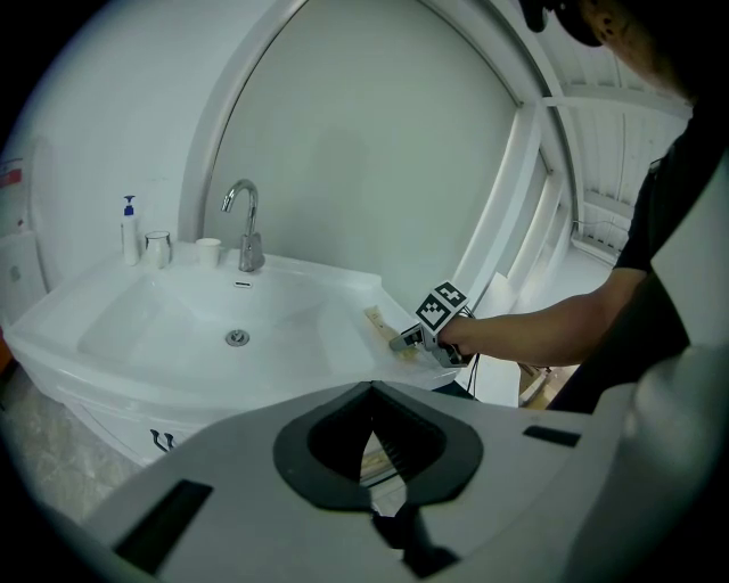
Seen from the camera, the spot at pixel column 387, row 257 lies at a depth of 94.0 centimeters.
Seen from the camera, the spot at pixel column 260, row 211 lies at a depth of 57.5 centimeters.
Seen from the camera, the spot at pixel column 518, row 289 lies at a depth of 159.0 centimeters.
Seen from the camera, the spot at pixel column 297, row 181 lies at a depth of 58.0 centimeters.
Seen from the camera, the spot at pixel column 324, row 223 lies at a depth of 71.0 centimeters.
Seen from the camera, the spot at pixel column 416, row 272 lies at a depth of 108.9 centimeters.
